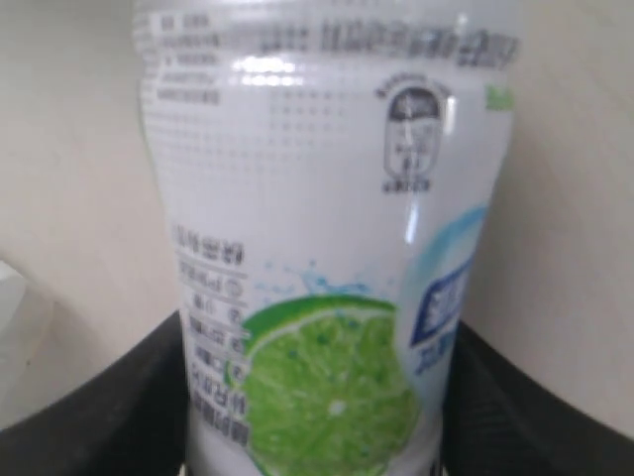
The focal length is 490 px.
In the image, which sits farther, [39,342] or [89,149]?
[39,342]

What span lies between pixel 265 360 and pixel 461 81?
5.0cm

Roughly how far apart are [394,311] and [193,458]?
0.164ft

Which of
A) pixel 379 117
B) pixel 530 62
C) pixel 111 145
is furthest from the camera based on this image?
pixel 111 145

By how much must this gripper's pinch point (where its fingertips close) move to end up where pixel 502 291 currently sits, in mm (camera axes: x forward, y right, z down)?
(19, 51, -11)

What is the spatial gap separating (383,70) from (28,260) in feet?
0.48

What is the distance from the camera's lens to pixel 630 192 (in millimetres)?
126

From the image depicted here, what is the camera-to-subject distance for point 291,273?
0.230 feet

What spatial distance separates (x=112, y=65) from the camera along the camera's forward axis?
140 mm

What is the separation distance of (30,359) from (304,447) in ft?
0.45

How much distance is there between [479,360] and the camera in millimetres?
92

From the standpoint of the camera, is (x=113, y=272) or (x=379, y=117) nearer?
(x=379, y=117)

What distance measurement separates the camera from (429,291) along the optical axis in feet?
0.25

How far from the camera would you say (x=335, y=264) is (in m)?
0.07

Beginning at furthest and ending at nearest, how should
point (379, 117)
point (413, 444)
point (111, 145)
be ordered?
point (111, 145), point (413, 444), point (379, 117)

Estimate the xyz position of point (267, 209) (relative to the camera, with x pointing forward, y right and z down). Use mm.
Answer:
(68, -7, -1)

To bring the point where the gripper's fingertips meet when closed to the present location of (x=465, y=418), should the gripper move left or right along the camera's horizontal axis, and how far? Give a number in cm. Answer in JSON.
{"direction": "right", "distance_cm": 2.7}

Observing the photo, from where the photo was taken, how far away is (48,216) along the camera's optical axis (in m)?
0.16

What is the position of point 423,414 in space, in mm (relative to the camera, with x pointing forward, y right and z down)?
(85, 19, 34)

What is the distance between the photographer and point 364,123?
63 millimetres

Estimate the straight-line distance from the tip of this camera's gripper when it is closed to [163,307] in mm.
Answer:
64

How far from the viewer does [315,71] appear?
0.204ft

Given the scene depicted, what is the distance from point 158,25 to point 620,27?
0.349 ft

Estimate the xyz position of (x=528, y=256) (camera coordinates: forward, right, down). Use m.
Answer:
(0.135, 0.059, 0.011)

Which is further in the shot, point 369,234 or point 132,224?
point 132,224

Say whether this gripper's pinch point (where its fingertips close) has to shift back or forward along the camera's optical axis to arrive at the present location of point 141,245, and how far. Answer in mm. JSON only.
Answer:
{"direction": "forward", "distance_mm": 34}
